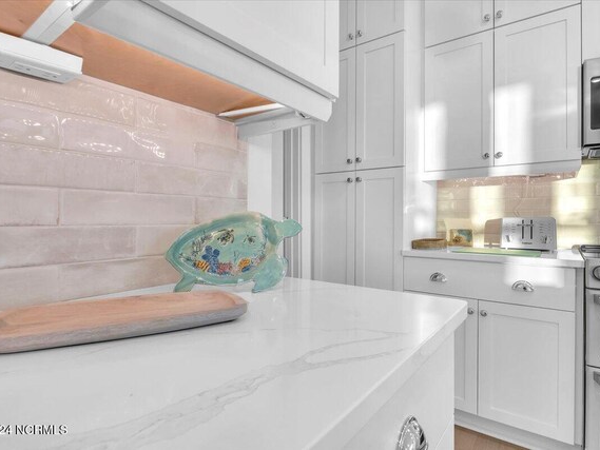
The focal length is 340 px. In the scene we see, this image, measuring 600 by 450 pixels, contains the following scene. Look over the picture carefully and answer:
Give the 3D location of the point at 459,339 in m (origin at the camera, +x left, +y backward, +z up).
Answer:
(-0.90, -1.87, -0.65)

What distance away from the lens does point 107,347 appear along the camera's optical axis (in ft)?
1.56

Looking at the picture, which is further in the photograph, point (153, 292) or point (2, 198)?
point (153, 292)

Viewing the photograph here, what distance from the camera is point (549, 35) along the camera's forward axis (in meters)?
1.78

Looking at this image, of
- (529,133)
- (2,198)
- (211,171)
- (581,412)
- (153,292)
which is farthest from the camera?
(529,133)

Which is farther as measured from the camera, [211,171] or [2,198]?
[211,171]

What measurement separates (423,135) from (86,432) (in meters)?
2.31

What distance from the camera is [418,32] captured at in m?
2.19

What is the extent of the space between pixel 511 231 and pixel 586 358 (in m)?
0.81

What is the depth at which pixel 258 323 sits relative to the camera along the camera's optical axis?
578mm

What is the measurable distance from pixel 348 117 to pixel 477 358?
66.2 inches

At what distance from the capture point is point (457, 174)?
207cm

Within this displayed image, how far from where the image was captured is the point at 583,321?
152cm

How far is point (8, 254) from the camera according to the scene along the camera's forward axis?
661mm

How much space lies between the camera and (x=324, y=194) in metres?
2.43

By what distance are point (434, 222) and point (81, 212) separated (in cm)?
223

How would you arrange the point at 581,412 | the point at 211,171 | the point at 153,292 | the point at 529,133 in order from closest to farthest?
the point at 153,292 < the point at 211,171 < the point at 581,412 < the point at 529,133

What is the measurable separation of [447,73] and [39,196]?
222 centimetres

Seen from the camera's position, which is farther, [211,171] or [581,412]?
[581,412]

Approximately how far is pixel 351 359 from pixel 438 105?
2.13m

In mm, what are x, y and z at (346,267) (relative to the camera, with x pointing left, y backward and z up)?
(-322, -2312, -289)

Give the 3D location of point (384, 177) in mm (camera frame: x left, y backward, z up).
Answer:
(-543, -2146, 305)

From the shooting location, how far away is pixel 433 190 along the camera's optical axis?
240cm
